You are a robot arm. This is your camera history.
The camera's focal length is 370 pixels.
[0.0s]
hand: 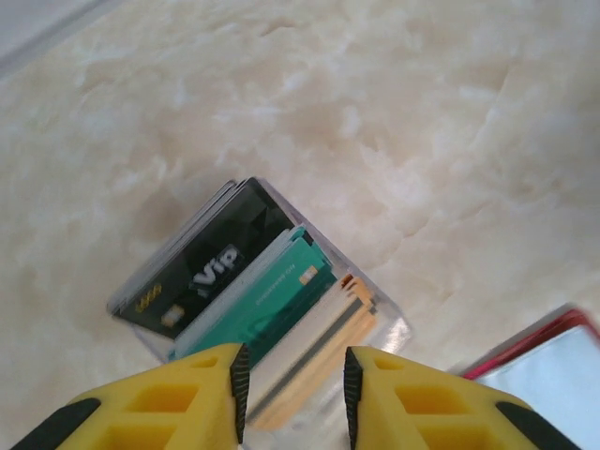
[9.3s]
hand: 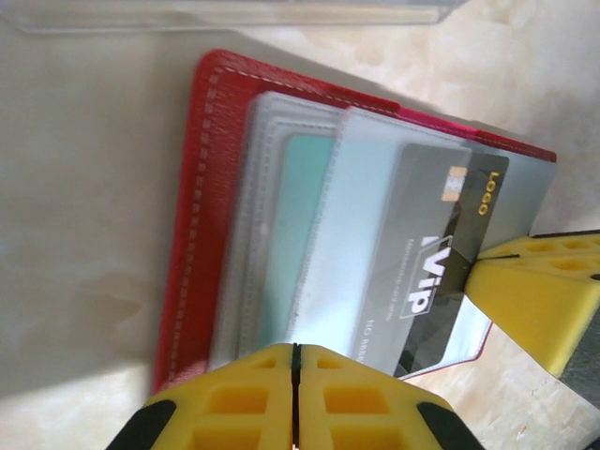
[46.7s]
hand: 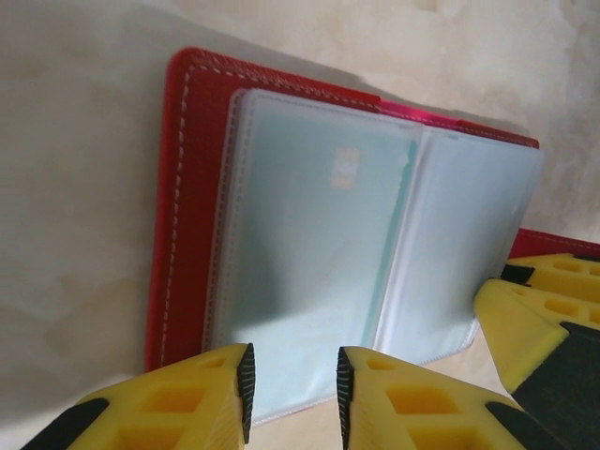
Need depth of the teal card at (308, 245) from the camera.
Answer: Around 0.101 m.
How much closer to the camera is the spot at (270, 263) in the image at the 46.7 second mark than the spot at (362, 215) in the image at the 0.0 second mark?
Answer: 0.153 m.
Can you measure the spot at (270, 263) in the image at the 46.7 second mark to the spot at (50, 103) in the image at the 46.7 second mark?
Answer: Around 0.058 m.
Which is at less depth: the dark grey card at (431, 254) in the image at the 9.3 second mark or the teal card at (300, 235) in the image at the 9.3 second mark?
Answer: The teal card.
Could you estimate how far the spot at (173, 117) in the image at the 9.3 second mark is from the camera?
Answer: Around 0.079 m.
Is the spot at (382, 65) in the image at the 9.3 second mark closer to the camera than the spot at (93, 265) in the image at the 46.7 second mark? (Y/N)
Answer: N.
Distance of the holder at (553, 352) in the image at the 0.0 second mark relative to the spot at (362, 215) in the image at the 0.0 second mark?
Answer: Around 0.133 m.
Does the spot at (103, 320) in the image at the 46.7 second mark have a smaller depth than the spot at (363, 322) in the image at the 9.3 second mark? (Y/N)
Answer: Y.
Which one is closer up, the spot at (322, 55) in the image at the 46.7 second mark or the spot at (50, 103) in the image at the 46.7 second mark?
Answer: The spot at (50, 103) in the image at the 46.7 second mark.
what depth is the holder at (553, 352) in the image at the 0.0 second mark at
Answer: Around 0.203 m.
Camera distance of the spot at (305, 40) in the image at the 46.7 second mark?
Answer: Around 0.092 m.
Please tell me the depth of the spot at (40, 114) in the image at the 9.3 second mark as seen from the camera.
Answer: Around 0.067 m.
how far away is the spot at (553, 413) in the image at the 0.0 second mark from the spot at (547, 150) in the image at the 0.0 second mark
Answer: Around 0.160 m.
